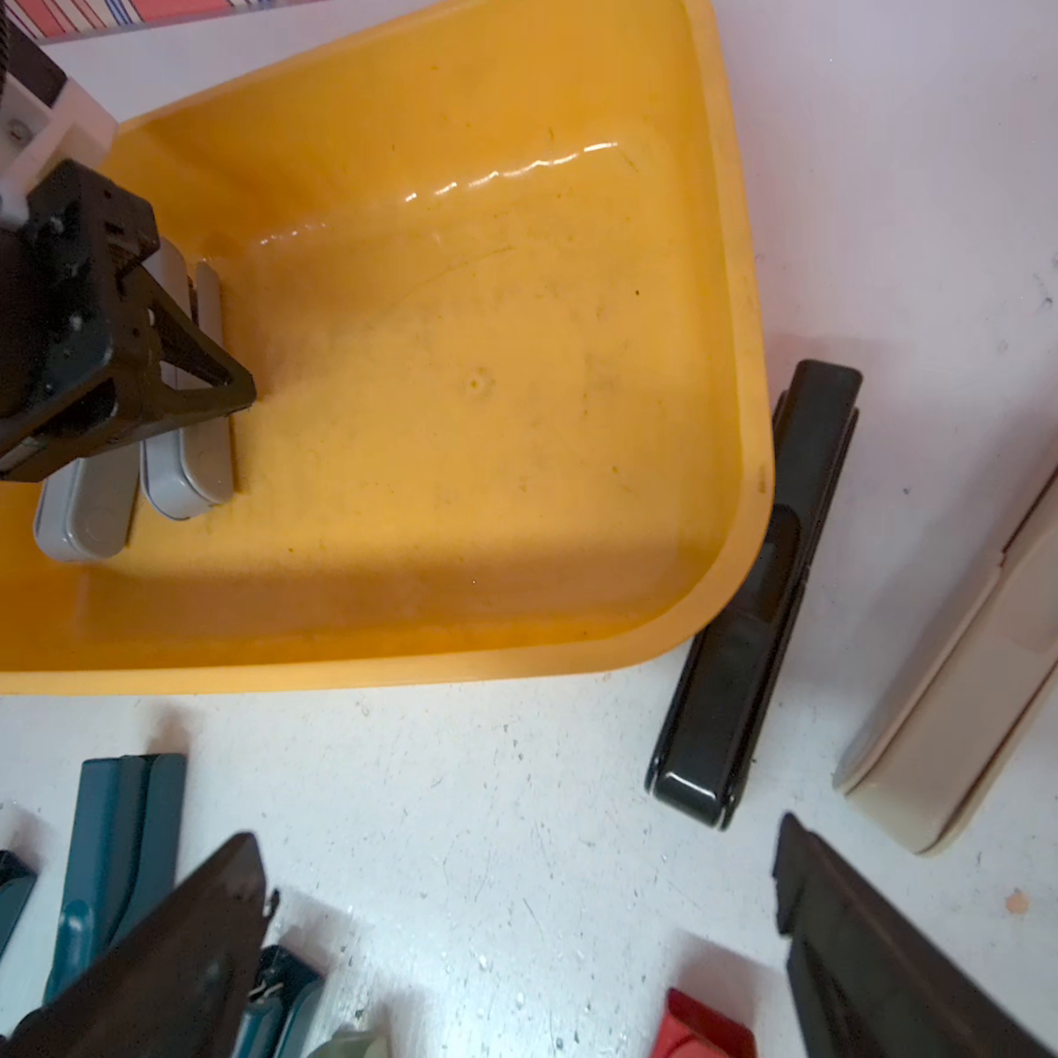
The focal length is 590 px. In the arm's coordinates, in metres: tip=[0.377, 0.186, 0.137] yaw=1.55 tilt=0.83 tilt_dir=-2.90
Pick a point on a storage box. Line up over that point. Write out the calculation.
Storage box: pixel (744, 367)
Spot straight below the gripper: (635, 804)
Offset right in the image ≈ 0.045 m
Offset up in the image ≈ 0.109 m
Image right, in the arm's axes = (cos(yaw), sin(yaw)) = (cos(1.55), sin(1.55)) = (0.021, 1.000)
Image up, in the arm's axes = (-sin(yaw), cos(yaw)) = (-1.000, 0.021)
Move = offset right × image right + offset up × image up = 0.045 × (0.021, 1.000) + 0.109 × (-1.000, 0.021) = (-0.108, 0.047) m
Target = tip + move = (0.377, 0.186) + (-0.108, 0.047) = (0.269, 0.233) m
Length of the move = √((-0.108)² + 0.047²) = 0.118 m
Lined up to begin with (within 0.02 m)? 0.118 ≥ 0.02, so no
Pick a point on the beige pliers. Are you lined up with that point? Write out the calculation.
Beige pliers: pixel (1021, 614)
Spot straight below the gripper: (635, 804)
Offset right in the image ≈ 0.114 m
Offset up in the image ≈ 0.051 m
Image right, in the arm's axes = (cos(yaw), sin(yaw)) = (cos(1.55), sin(1.55)) = (0.021, 1.000)
Image up, in the arm's axes = (-sin(yaw), cos(yaw)) = (-1.000, 0.021)
Move = offset right × image right + offset up × image up = 0.114 × (0.021, 1.000) + 0.051 × (-1.000, 0.021) = (-0.049, 0.115) m
Target = tip + move = (0.377, 0.186) + (-0.049, 0.115) = (0.328, 0.301) m
Length of the move = √((-0.049)² + 0.115²) = 0.125 m
Lined up (within 0.02 m)? 0.125 ≥ 0.02, so no
